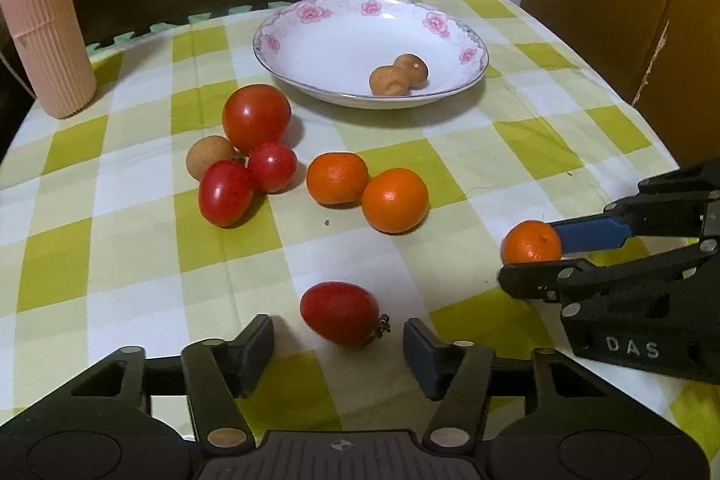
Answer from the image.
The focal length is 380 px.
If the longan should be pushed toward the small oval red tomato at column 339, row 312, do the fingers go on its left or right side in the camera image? Left.
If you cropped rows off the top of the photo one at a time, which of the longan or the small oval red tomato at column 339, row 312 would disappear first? The longan.
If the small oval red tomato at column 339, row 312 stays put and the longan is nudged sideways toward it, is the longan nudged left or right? Right.
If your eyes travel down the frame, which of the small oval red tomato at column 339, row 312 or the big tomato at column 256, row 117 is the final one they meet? The small oval red tomato.
